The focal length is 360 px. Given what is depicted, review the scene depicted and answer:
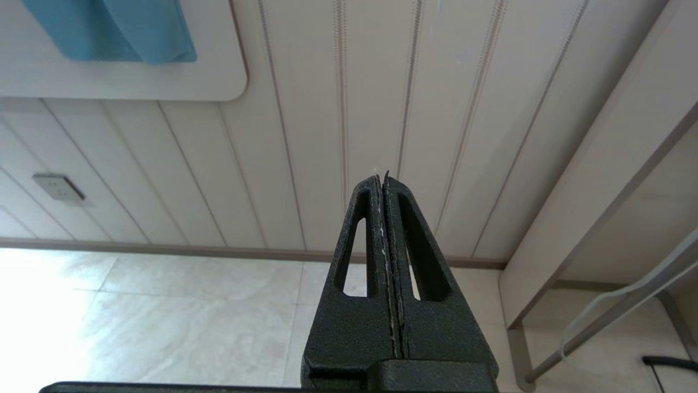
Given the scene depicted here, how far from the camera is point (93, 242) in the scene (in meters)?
1.107

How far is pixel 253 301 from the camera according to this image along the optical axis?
102.1 cm

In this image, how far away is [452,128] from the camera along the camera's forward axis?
609mm

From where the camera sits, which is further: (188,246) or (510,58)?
(188,246)

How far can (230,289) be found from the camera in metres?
1.049

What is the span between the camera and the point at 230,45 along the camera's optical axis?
511 mm

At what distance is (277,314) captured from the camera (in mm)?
991

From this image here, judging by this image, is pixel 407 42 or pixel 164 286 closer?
pixel 407 42

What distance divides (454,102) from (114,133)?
2.117 ft

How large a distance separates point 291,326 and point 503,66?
0.801 metres

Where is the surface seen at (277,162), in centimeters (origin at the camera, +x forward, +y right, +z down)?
(72.2, -14.4, -7.7)

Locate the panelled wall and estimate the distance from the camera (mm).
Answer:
(328, 109), 600 mm

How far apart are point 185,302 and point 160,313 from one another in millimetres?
71

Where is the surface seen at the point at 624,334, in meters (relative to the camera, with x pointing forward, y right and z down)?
(0.966, 0.761, 0.369)

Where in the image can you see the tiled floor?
[163,316]

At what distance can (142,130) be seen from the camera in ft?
2.230

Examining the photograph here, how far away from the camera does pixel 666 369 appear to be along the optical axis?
907mm

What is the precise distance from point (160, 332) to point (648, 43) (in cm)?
119.2

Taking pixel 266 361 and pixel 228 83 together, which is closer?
pixel 228 83
